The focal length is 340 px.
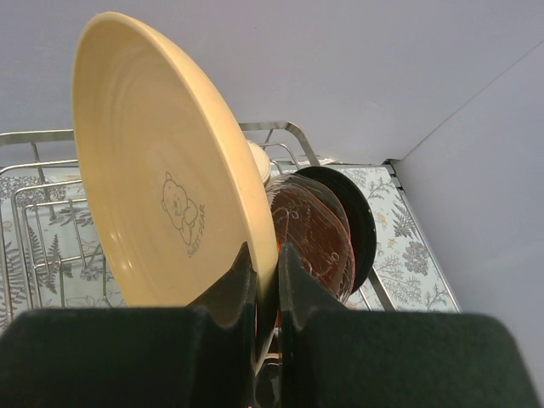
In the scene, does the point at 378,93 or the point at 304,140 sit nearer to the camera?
the point at 304,140

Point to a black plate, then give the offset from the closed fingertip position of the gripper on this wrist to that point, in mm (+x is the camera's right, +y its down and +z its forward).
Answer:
[361,213], offset (88, -13, 175)

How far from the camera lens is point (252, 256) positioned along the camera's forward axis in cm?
10.9

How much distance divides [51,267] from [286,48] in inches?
12.54

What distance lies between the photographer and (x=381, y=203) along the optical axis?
571mm

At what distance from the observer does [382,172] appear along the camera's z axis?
613 millimetres

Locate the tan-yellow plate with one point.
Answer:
(161, 169)

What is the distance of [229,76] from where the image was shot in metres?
0.352

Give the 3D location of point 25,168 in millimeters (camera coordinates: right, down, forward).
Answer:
(-266, -42, 355)

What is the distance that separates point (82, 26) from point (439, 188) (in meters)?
0.569

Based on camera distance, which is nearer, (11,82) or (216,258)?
(216,258)

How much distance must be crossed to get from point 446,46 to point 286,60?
0.693ft

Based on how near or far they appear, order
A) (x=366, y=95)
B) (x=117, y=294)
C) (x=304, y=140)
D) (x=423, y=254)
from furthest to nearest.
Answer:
1. (x=423, y=254)
2. (x=366, y=95)
3. (x=304, y=140)
4. (x=117, y=294)

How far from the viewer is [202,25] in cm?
28.9

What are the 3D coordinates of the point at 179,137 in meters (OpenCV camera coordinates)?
(-0.045, -0.034, 0.163)

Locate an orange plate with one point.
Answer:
(314,235)

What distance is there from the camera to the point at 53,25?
24.8 centimetres

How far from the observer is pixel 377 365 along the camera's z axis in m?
0.030

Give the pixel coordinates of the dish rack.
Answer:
(34, 136)

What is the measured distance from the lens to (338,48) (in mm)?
360

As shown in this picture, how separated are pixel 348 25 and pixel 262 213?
0.989 ft
